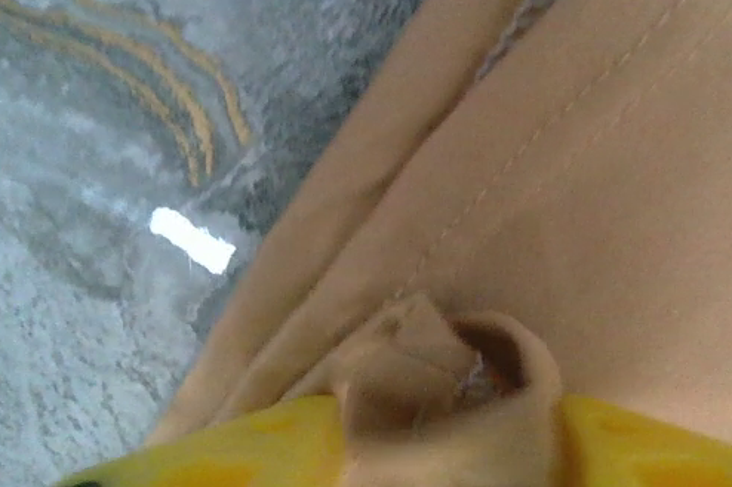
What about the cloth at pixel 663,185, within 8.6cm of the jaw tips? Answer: yes
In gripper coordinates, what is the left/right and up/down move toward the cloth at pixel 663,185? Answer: 3.0cm right; 4.0cm up
